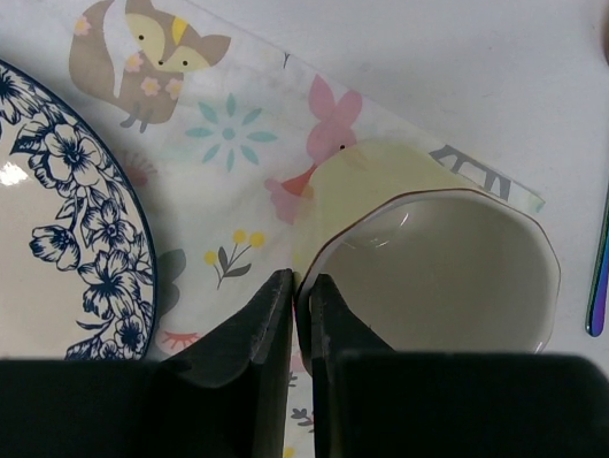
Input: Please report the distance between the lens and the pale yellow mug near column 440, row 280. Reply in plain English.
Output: About 193 millimetres.
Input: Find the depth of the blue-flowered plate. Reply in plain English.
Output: It's roughly 221 millimetres from the lens.
